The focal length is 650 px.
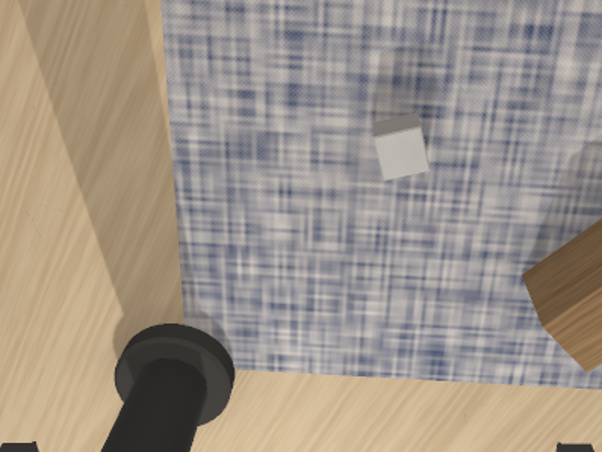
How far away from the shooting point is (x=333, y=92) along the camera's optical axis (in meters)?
0.418

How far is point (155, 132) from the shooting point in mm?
443

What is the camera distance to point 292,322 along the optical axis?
1.648ft

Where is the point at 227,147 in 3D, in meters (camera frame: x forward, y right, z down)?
(0.442, -0.048, -0.053)

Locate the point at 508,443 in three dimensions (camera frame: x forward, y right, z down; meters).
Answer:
(0.540, 0.174, 0.182)

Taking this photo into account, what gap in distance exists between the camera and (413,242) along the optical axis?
0.462 m

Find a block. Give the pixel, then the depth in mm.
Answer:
(400,147), 399 mm

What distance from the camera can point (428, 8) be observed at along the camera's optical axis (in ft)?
1.275

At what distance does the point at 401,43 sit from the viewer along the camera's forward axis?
1.311 ft

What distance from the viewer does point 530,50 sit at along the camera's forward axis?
393 millimetres

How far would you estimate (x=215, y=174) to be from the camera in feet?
1.484
